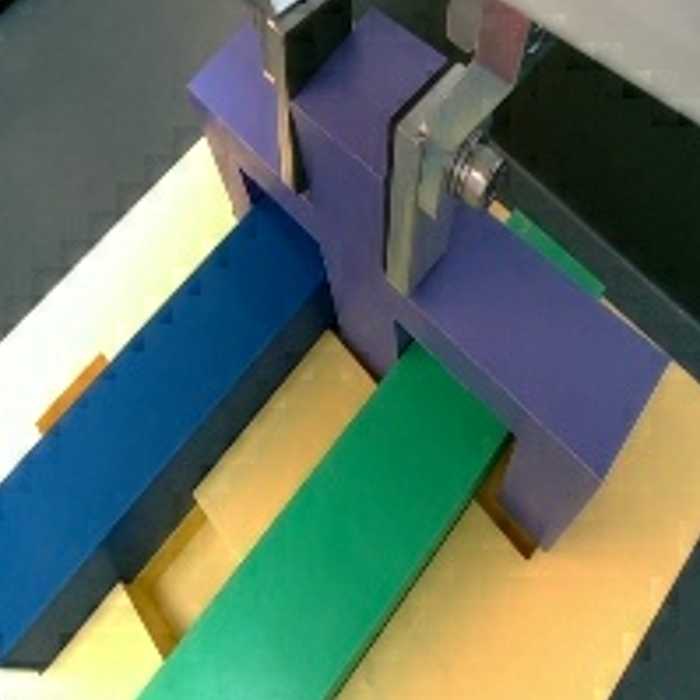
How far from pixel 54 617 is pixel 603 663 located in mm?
172

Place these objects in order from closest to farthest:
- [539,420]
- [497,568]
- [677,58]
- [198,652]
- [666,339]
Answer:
[677,58] < [539,420] < [198,652] < [497,568] < [666,339]

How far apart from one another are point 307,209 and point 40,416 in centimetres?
12.9

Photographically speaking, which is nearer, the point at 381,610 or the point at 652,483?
the point at 381,610

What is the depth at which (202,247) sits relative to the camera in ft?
0.77

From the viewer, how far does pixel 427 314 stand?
5.89 inches

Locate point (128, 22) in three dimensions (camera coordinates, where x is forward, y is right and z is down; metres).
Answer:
(0.361, -0.151, -0.167)

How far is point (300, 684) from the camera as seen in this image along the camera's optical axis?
153 mm

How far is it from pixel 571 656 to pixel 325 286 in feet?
0.39

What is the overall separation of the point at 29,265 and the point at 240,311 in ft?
0.60

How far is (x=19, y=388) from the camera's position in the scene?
8.60 inches

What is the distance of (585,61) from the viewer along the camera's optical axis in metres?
0.24

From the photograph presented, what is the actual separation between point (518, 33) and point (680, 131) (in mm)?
172

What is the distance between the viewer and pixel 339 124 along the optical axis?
0.14m

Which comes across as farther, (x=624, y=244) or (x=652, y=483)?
(x=624, y=244)

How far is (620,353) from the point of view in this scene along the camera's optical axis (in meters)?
0.14

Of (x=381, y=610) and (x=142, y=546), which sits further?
(x=142, y=546)

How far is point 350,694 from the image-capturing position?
175 millimetres

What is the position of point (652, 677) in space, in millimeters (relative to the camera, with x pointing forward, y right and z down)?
(221, 118, 96)

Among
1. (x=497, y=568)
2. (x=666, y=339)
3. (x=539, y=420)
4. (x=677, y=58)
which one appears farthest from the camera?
(x=666, y=339)

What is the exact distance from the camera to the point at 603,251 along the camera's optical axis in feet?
0.92

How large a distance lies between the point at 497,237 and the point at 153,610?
15.8cm

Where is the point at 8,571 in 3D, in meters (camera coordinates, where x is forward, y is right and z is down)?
(0.168, -0.106, 0.052)
